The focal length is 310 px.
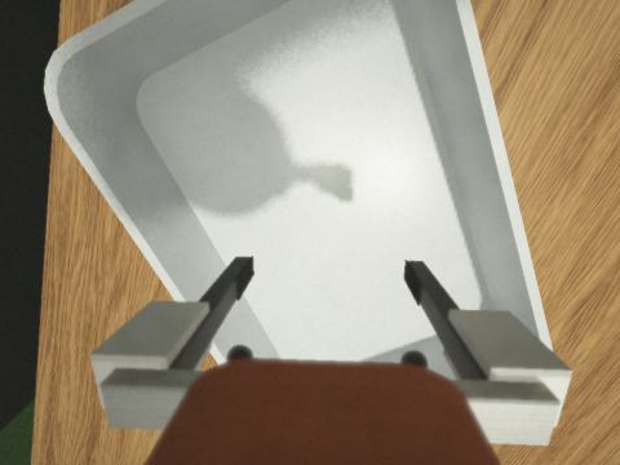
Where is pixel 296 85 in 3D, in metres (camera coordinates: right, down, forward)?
(-0.008, -0.097, 0.203)

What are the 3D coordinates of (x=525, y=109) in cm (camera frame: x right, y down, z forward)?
(14.7, -8.4, 20.3)

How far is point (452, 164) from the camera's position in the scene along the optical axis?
0.693 feet

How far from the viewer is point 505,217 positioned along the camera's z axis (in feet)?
0.537

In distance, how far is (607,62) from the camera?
0.191m

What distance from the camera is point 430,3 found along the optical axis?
152 millimetres

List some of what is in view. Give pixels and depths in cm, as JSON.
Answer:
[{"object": "bin", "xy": [304, 164], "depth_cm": 22.0}]

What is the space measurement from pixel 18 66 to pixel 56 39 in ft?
0.284

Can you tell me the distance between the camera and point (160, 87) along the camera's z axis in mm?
208

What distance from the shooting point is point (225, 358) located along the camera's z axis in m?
0.200

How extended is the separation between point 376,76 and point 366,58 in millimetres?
13

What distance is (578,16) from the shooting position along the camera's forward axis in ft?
0.604

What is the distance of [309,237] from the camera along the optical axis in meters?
0.238

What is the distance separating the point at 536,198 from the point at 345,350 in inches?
7.73

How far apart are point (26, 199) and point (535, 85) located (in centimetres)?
79.0
